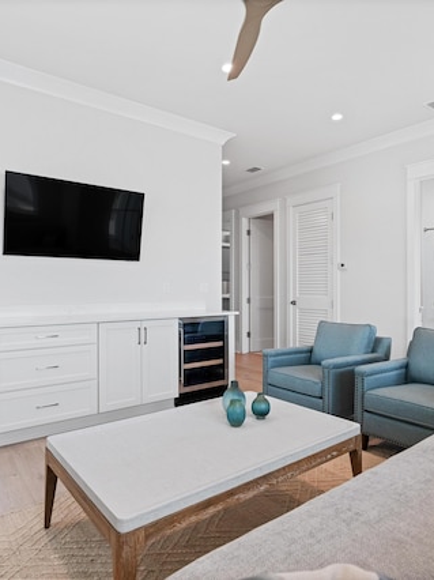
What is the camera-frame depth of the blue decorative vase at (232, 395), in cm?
214.1
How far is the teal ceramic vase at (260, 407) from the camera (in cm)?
216.0
